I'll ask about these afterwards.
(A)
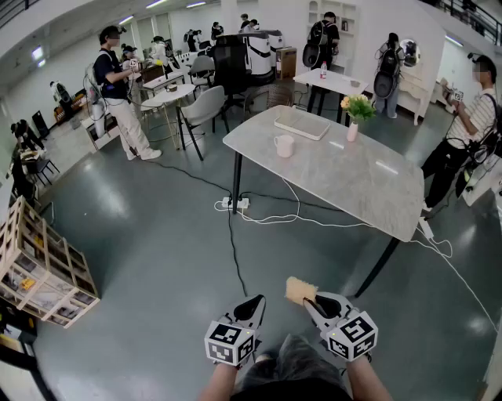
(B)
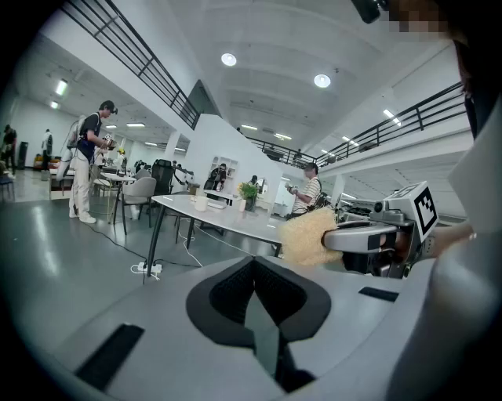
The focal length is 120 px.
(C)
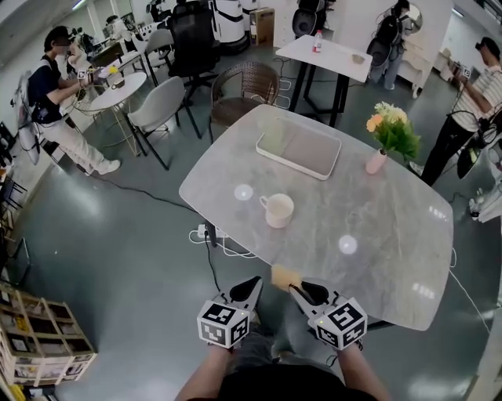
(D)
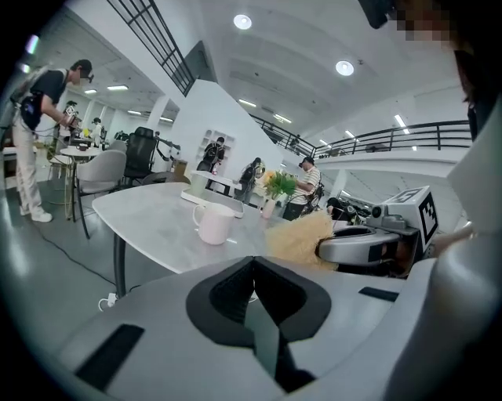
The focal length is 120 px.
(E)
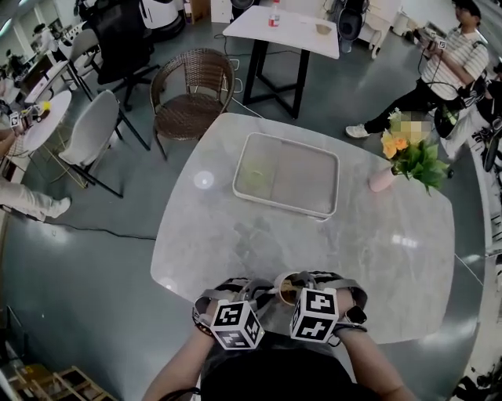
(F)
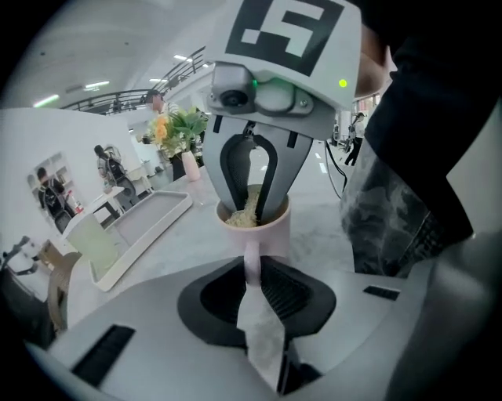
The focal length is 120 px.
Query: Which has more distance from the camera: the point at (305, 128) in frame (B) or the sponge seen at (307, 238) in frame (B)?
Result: the point at (305, 128) in frame (B)
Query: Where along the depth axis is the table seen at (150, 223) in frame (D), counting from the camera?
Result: 25 cm
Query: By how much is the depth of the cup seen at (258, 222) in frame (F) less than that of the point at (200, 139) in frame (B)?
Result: 383 cm
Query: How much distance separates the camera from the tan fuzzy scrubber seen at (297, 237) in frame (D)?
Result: 13 cm
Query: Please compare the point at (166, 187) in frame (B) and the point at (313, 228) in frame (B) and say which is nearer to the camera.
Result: the point at (313, 228) in frame (B)
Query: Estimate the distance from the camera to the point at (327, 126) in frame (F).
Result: 9 cm
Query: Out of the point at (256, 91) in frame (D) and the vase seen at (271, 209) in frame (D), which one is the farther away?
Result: the point at (256, 91) in frame (D)
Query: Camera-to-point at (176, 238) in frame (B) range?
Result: 144 cm
